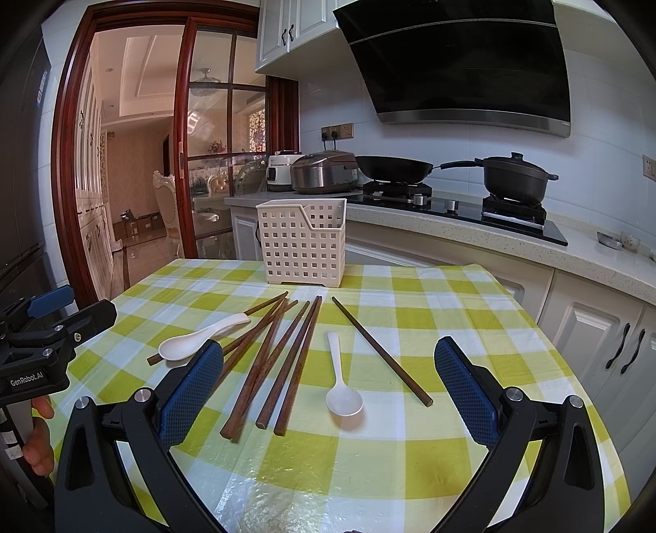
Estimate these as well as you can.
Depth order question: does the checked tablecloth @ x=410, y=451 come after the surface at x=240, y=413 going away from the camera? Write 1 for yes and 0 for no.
0
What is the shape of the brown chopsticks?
The chopsticks are long, thin and straight, like slender rods.
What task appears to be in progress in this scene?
The task appears to be tidying the chopsticks and spoons on the table, probably into the basket.
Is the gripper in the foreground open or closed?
It is open.
